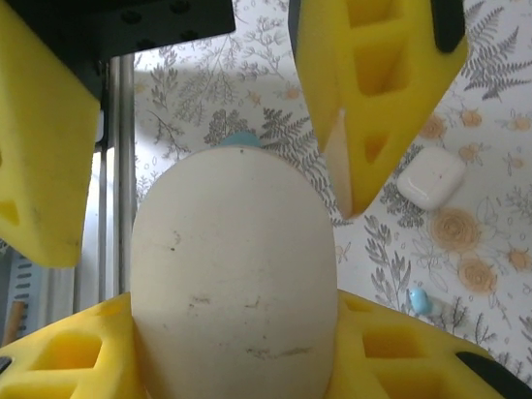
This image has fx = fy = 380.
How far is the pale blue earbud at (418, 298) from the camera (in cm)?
30.4
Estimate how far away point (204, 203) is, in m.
0.071
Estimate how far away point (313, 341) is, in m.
0.071
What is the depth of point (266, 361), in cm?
6.4
